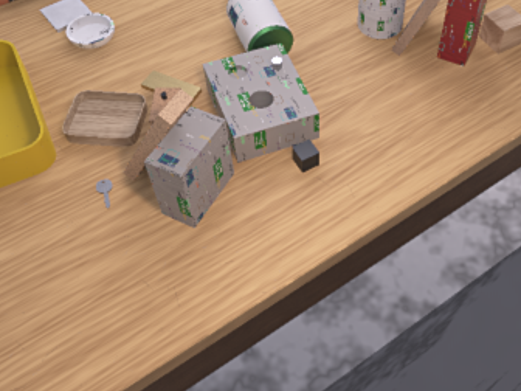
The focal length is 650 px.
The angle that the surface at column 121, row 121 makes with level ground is 0 deg.
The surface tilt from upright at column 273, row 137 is 0 deg.
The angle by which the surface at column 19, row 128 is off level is 0 deg.
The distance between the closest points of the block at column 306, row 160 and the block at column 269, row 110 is 1.8cm.
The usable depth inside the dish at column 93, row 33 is 1.4cm.
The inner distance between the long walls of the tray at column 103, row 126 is 8.3cm.
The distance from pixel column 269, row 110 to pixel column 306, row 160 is 8.6cm.
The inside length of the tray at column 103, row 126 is 10.0cm.
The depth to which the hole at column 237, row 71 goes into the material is 0.8cm.
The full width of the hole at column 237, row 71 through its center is 2.8cm.
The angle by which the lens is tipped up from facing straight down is 36 deg.
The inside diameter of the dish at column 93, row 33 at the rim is 6.6cm.
